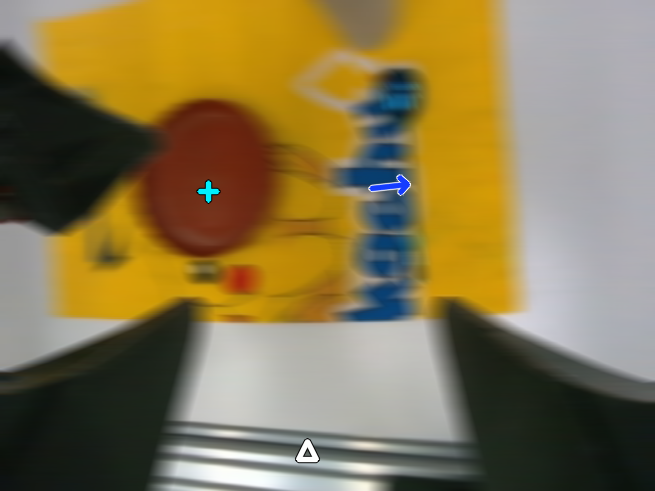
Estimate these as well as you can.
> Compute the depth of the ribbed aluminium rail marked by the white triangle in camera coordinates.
43.5 centimeters.
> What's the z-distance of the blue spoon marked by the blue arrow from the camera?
39.7 centimeters.
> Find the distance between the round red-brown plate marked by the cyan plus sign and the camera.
45.2 centimeters.
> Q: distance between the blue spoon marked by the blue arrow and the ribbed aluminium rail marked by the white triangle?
30.4 centimeters.
